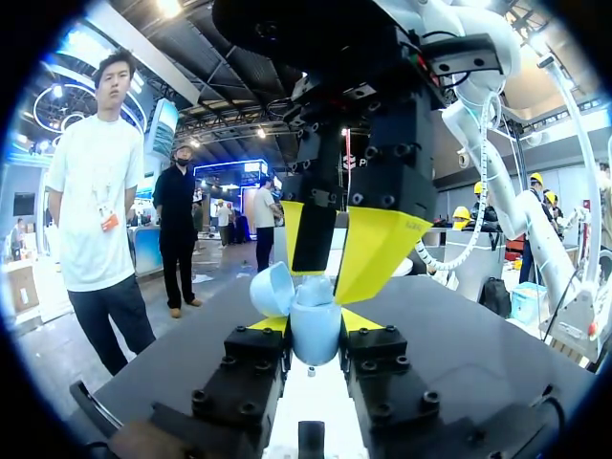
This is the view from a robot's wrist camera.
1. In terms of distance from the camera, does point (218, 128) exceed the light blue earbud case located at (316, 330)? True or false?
True.
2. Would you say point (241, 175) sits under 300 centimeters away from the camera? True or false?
False.
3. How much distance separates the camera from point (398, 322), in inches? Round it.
Close to 14 inches.
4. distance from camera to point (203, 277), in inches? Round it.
The camera is 100 inches from point (203, 277).
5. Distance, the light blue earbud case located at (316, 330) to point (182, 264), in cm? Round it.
Estimated: 204 centimeters.
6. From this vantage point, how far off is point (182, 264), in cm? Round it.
Around 164 centimeters.
